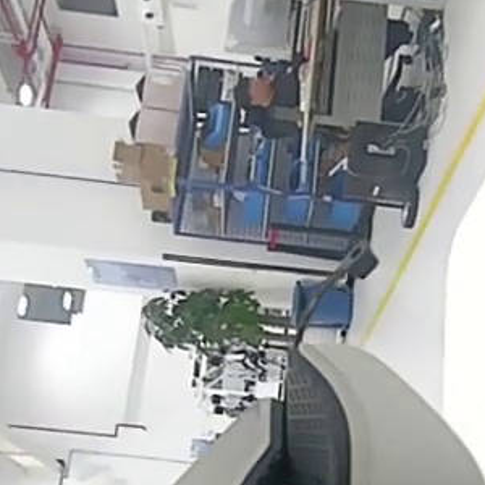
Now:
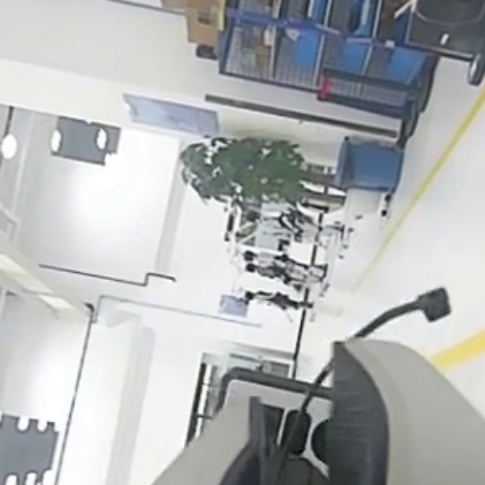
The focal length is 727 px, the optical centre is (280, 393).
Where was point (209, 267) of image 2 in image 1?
[178, 413]
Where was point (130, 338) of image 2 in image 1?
out of view
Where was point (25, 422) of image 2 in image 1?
out of view
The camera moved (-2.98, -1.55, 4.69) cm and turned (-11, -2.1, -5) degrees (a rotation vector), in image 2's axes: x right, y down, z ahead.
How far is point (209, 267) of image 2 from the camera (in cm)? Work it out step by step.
Same point in image 1: (178, 413)
Lens distortion: small
Without the rotation = (178, 413) rotated by (11, 2.1, 5) degrees = (209, 265)
Parallax in y = 265 - 267 = -2 px, too small to triangulate
Depth ≈ 780.8 cm
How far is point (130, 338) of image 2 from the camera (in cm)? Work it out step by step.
Same point in image 1: out of view, so can't triangulate
Depth ≈ 813.4 cm
